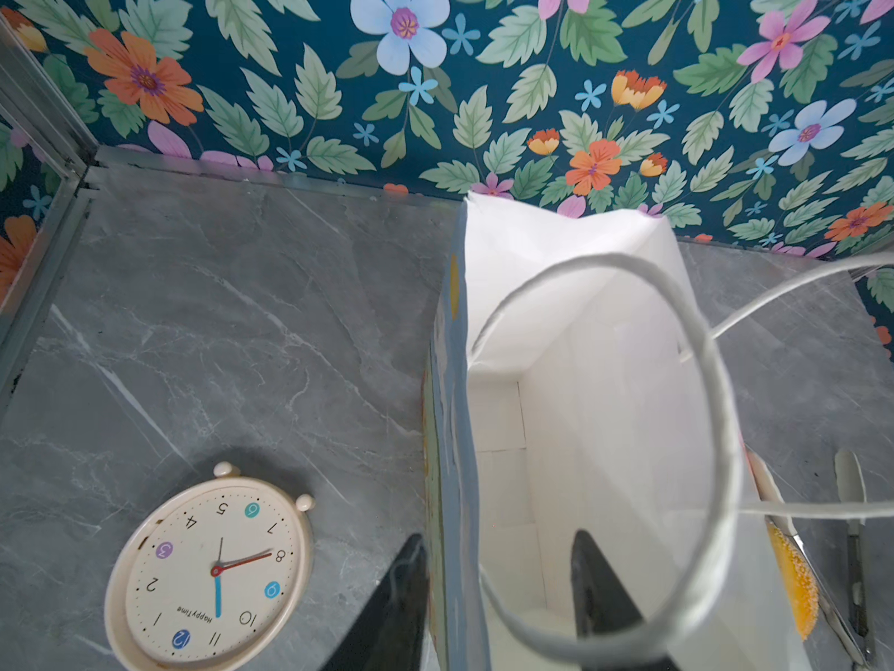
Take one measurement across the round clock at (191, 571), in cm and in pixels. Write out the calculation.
Real span ≈ 12.5 cm
Edge pixels: (125, 545), (292, 611)
Span in pixels = sqrt((292 - 125)^2 + (611 - 545)^2) = 180 px
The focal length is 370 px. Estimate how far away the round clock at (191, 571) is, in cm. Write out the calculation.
Distance from the camera = focal length * real span / span in pixels = 370 * 12.5 / 180 = 25.7 cm
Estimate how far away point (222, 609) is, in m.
0.273
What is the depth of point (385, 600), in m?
0.071
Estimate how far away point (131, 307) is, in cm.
35.7
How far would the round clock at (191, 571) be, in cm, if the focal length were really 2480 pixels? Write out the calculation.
Distance from the camera = focal length * real span / span in pixels = 2480 * 12.5 / 180 = 172.2 cm
